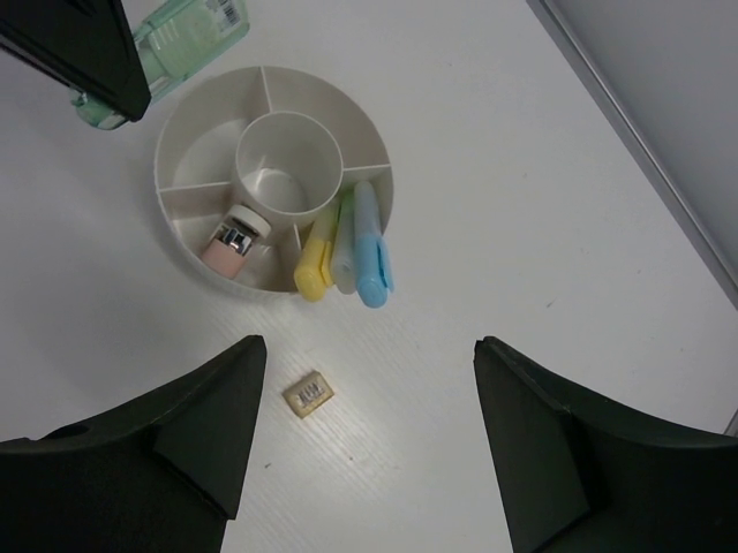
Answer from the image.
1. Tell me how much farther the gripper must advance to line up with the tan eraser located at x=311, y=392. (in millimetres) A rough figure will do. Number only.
85
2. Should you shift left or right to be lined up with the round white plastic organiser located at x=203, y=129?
left
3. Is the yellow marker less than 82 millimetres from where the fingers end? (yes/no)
no
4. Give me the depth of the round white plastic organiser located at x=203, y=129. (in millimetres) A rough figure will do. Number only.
314
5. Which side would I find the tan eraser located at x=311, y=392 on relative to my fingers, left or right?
left
